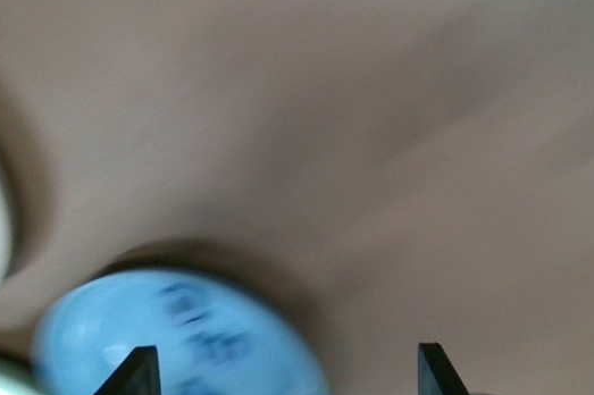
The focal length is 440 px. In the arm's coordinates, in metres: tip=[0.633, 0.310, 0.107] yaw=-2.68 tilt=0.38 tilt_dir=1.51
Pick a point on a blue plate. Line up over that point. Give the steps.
Blue plate: pixel (242, 381)
Where the gripper would land: (335, 213)
Gap right in the picture ≈ -0.062 m
Gap up in the picture ≈ -0.131 m
Picture right, in the arm's axes = (cos(yaw), sin(yaw)) = (cos(-2.68), sin(-2.68)) = (-0.895, -0.445)
Picture up, in the arm's axes = (-sin(yaw), cos(yaw)) = (0.445, -0.895)
Move = gap right · picture right + gap up · picture up = -0.062 · (-0.895, -0.445) + (-0.131) · (0.445, -0.895) = (-0.003, 0.145) m
Goal = tip + move = (0.633, 0.310) + (-0.003, 0.145) = (0.630, 0.455) m
Length of the move = √((-0.003)² + 0.145²) = 0.145 m
Lined up before moving (within 0.02 m)? 0.145 ≥ 0.02, so no
